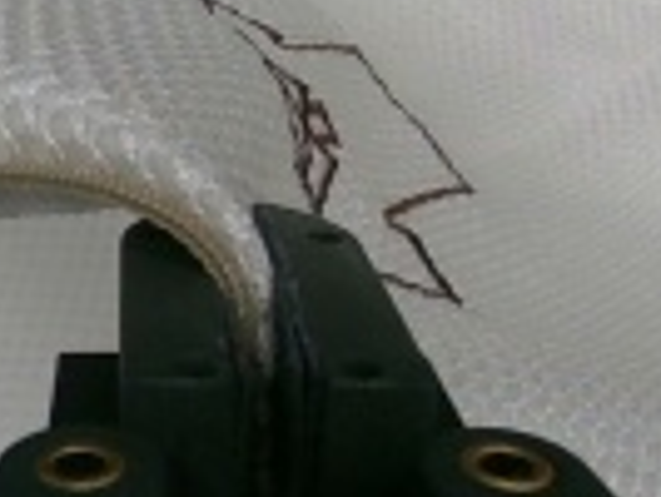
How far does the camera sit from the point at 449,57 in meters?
0.287

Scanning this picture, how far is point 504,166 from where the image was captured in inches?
10.94

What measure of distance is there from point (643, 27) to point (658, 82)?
16mm

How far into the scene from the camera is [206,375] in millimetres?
82

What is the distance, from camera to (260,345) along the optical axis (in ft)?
0.309

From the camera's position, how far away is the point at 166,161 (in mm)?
100

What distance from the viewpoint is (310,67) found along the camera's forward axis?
0.266 m

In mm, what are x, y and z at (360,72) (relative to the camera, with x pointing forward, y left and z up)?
(274, -6, 44)

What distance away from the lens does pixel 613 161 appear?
28.6 cm

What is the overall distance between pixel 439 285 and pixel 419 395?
167mm

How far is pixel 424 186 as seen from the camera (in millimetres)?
262

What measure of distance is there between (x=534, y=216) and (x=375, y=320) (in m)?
0.189

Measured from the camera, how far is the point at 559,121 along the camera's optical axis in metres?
0.286

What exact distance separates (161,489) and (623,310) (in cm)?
20.9

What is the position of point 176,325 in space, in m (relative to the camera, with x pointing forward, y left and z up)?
(0.087, 0.013, -0.006)

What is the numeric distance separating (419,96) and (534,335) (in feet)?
0.228

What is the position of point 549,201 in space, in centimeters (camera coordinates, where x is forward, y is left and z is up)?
(27.6, -5.1, 1.1)
